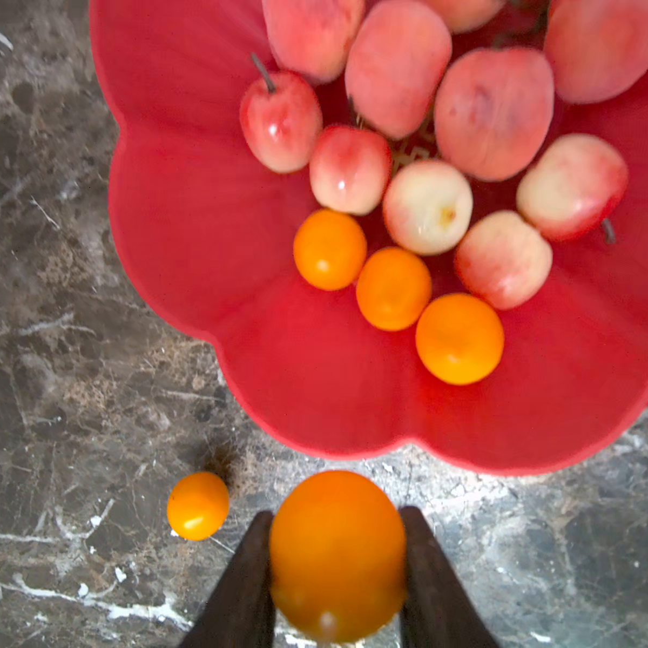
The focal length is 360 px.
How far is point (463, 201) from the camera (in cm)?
13.9
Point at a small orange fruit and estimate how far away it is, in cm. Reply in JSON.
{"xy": [330, 246], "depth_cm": 15.5}
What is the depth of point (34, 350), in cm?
23.9
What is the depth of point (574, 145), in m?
0.127
